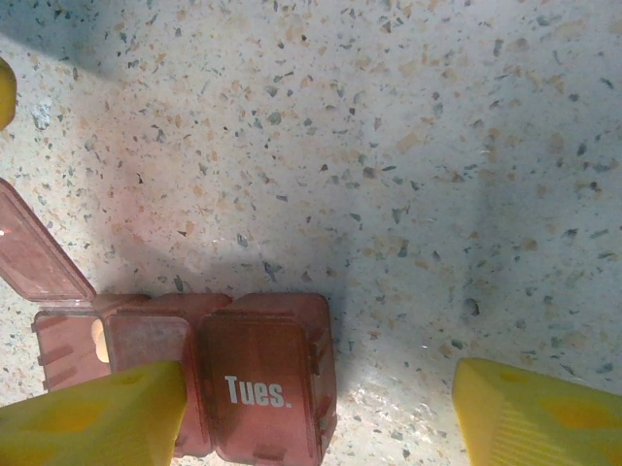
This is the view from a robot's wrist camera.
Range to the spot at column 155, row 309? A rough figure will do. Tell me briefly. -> Approximately 10 cm.
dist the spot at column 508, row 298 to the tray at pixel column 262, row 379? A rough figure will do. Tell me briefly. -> About 6 cm apart.
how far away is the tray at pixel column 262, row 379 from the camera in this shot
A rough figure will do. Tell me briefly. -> Around 9 cm.
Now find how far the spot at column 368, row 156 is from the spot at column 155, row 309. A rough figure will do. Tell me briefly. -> Roughly 7 cm in a straight line.
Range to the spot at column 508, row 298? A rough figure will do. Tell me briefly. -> Roughly 9 cm.
